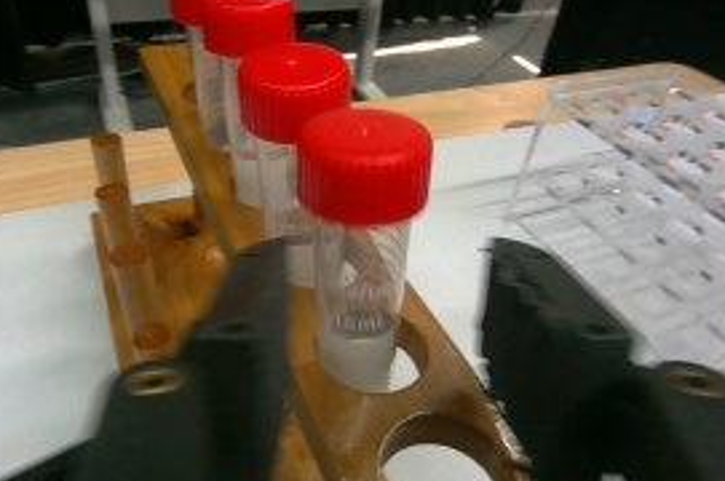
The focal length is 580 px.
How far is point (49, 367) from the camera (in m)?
0.210
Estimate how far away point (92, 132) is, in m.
1.534
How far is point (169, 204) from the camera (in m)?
0.263
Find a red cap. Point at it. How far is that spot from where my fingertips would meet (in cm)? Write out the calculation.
Where the fingertips would meet: pixel (383, 306), depth ~ 11.4 cm
Red cap: pixel (365, 145), depth ~ 8.3 cm
Forward = object depth - fingertip depth = 8.3 - 11.4 = -3.1 cm
Right of the fingertips ~ -0.5 cm
Down from the fingertips ~ -2.5 cm
Distance = sqrt(forward**2 + right**2 + down**2) = sqrt((-3.1)**2 + (-0.5)**2 + (-2.5)**2) = 4.0 cm
